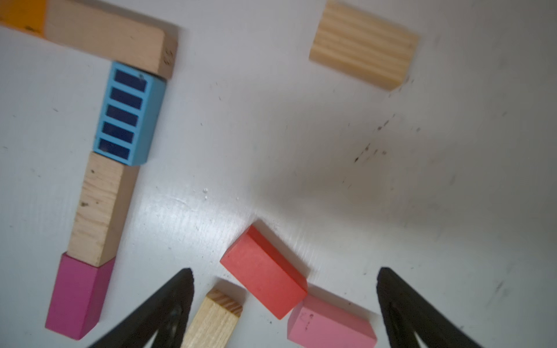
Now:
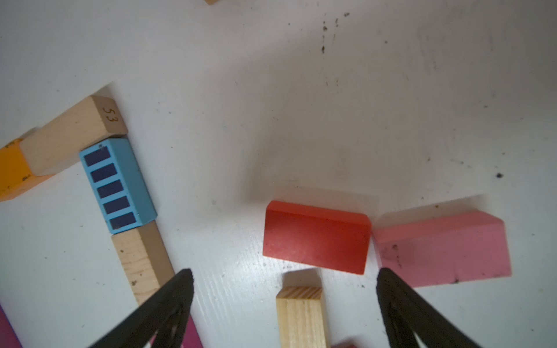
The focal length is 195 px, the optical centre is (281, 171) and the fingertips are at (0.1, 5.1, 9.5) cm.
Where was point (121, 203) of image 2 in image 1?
[124, 135]
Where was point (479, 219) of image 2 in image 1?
[366, 328]
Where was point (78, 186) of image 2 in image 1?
[84, 76]
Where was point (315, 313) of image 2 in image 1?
[229, 325]
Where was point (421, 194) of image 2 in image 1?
[346, 290]
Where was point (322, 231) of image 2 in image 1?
[274, 274]
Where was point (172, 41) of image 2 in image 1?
[262, 52]
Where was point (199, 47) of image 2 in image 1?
[279, 76]
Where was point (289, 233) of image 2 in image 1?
[251, 260]
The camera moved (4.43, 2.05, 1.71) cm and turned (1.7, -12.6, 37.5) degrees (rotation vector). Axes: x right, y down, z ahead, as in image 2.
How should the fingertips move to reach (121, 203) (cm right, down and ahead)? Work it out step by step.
In image 1: (124, 135)
Lens distortion: small
Corrected for the turn = (124, 135) rotated by (-1.7, 12.6, -37.5) degrees = (193, 222)
Disparity in x = 193 - 121 = 72 px
Pixels from centre = 193 - 281 = -88 px
Depth = (focal length * move right - pixels from centre * move ahead) / disparity = (195 * 4.43 - (-88) * 1.71) / 72 = (863.85 - (-150.48)) / 72 = 1014.33 / 72 = 14.1 cm
Right of the camera = (x - centre x) * depth / focal length = (121 - 281) * 14.1 / 195 = -11.6 cm
Down from the camera = (y - centre y) * depth / focal length = (203 - 171) * 14.1 / 195 = 2.3 cm
From the fingertips = (right, down, depth) - fingertips = (-11.6, 2.3, 14.1) - (0.1, 5.1, 9.5) = (-11.7, -2.8, 4.6) cm
Would closing now pinch that exact spot? no
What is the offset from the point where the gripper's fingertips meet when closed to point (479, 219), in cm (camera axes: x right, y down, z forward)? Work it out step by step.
In image 1: (366, 328)
Lens distortion: small, but non-square pixels can throw off triangulation
Depth by eye ~ 10.7 cm
Right of the camera = (x - centre x) * depth / focal length = (479 - 281) * 10.7 / 195 = 10.9 cm
Down from the camera = (y - centre y) * depth / focal length = (219 - 171) * 10.7 / 195 = 2.6 cm
From the fingertips = (right, down, depth) - fingertips = (10.9, 2.6, 10.7) - (0.1, 5.1, 9.5) = (10.8, -2.5, 1.2) cm
Would closing now pinch that exact spot? no
